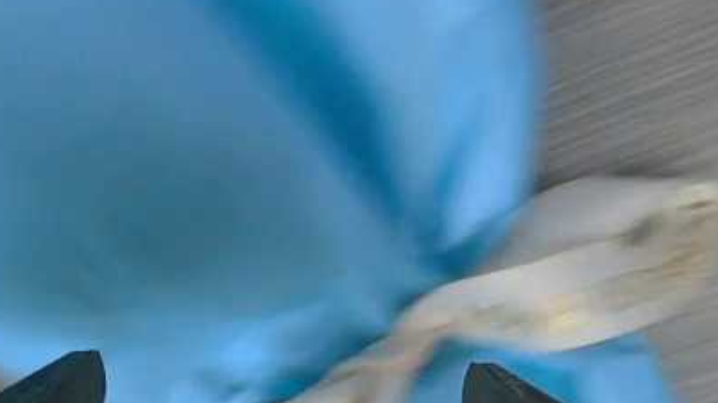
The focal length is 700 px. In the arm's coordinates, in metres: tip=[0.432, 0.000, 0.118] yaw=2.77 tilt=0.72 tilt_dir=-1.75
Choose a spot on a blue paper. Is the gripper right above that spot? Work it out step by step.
Blue paper: at (176, 119)
Going straight down, the gripper lands at: (311, 328)
Gap right in the picture ≈ -0.031 m
Gap up in the picture ≈ 0.055 m
Picture right, in the arm's axes = (cos(yaw), sin(yaw)) = (cos(2.77), sin(2.77)) = (-0.932, 0.363)
Picture up, in the arm's axes = (-sin(yaw), cos(yaw)) = (-0.363, -0.932)
Move = gap right × picture right + gap up × picture up = -0.031 × (-0.932, 0.363) + 0.055 × (-0.363, -0.932) = (0.009, -0.063) m
New position = tip + move = (0.432, 0.000) + (0.009, -0.063) = (0.441, -0.063) m
Length of the move = √(0.009² + (-0.063)²) = 0.064 m
Lined up (within 0.02 m)? 0.064 ≥ 0.02, so no
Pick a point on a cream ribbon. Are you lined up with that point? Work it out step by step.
Cream ribbon: at (606, 253)
Going straight down, the gripper lands at: (311, 328)
Gap right in the picture ≈ 0.080 m
Gap up in the picture ≈ 0.021 m
Picture right, in the arm's axes = (cos(yaw), sin(yaw)) = (cos(2.77), sin(2.77)) = (-0.932, 0.363)
Picture up, in the arm's axes = (-sin(yaw), cos(yaw)) = (-0.363, -0.932)
Move = gap right × picture right + gap up × picture up = 0.080 × (-0.932, 0.363) + 0.021 × (-0.363, -0.932) = (-0.082, 0.009) m
New position = tip + move = (0.432, 0.000) + (-0.082, 0.009) = (0.350, 0.009) m
Length of the move = √((-0.082)² + 0.009²) = 0.082 m
Lined up (within 0.02 m)? 0.082 ≥ 0.02, so no
